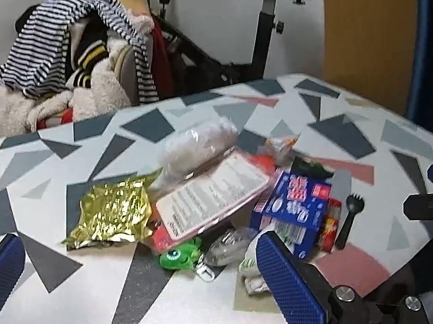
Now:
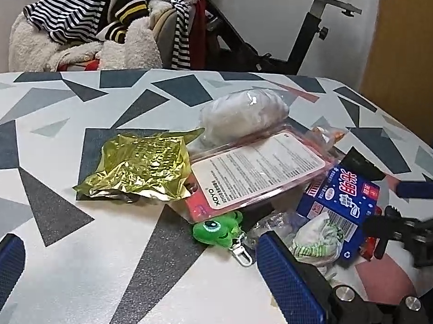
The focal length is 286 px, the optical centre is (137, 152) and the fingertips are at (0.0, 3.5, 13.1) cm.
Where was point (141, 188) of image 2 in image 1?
[113, 234]
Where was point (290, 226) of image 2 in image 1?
[242, 241]
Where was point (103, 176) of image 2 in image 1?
[83, 228]
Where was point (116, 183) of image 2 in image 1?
[93, 233]
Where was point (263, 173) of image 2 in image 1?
[214, 199]
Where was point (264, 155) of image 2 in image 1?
[216, 182]
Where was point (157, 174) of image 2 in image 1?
[125, 219]
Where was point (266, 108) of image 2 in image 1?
[211, 139]
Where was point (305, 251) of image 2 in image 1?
[246, 263]
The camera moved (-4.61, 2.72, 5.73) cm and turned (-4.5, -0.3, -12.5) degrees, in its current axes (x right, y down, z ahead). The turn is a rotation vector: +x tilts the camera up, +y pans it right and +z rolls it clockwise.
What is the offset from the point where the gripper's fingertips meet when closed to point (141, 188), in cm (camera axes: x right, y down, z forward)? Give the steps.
Same point in image 1: (113, 234)
Lens distortion: small
With the camera's turn undone = (113, 234) rotated by (4.5, 0.3, 12.5) degrees = (100, 204)
Parallax in x = 100 - 141 = -41 px
Pixels from centre = 100 - 137 = -37 px
Depth = (focal length * move right - pixels from centre * move ahead) / parallax = (286 * (-4.61) - (-37) * 5.73) / (-41) = (-1318.46 - (-212.01)) / (-41) = -1106.45 / (-41) = 27.0 cm
Right of the camera = (x - centre x) * depth / focal length = (141 - 137) * 27.0 / 286 = 0.4 cm
Down from the camera = (y - centre y) * depth / focal length = (188 - 152) * 27.0 / 286 = 3.4 cm
From the fingertips = (right, down, depth) - fingertips = (0.4, 3.4, 27.0) - (0.0, 3.5, 13.1) = (0.4, -0.1, 13.9) cm
Would the fingertips close on that exact spot? no
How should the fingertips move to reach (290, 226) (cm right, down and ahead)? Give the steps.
Same point in image 1: (242, 241)
Lens distortion: too large to triangulate
Estimated depth: about 22.3 cm
Right of the camera: about 13.6 cm
Down from the camera: about 6.6 cm
From the fingertips = (right, down, depth) - fingertips = (13.6, 6.6, 22.3) - (0.0, 3.5, 13.1) = (13.6, 3.1, 9.2) cm
Would the fingertips close on that exact spot? no
